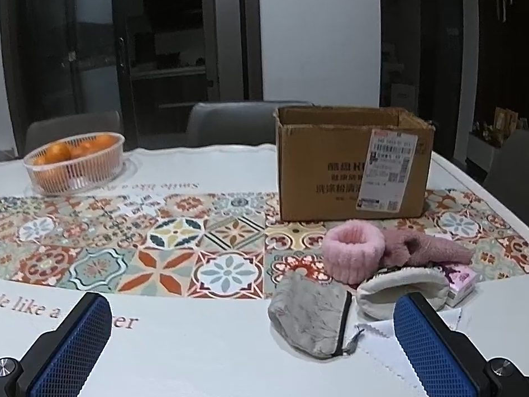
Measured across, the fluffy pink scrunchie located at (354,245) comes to 68 millimetres.
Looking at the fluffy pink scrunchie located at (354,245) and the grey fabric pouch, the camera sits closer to the grey fabric pouch.
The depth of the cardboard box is 472 millimetres.
